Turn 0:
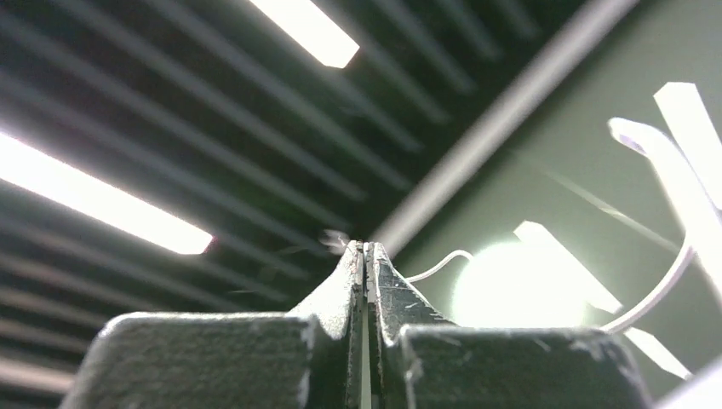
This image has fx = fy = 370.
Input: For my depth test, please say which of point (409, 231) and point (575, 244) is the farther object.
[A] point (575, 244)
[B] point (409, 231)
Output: B
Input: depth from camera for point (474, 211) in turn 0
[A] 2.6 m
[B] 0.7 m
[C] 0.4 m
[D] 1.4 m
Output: D
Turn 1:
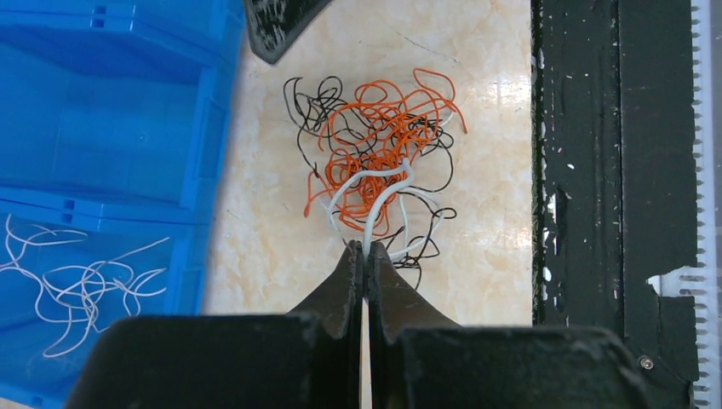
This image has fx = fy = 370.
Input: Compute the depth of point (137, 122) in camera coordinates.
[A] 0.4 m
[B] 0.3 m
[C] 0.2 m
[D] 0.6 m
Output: A
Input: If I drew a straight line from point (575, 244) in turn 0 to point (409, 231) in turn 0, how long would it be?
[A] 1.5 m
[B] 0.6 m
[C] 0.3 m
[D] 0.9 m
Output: B
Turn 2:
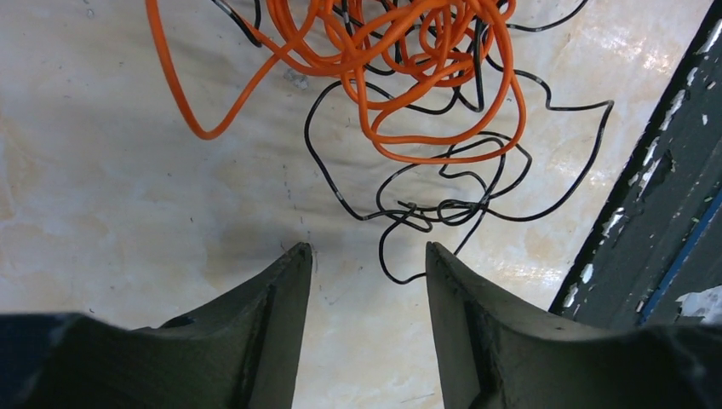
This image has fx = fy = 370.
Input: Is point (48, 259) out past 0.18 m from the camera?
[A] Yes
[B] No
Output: B
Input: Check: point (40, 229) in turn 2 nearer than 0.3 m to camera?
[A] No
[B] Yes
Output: B
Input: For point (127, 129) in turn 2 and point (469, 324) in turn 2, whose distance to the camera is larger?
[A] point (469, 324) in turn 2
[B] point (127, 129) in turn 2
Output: B
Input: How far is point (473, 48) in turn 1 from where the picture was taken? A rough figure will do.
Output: 0.3 m
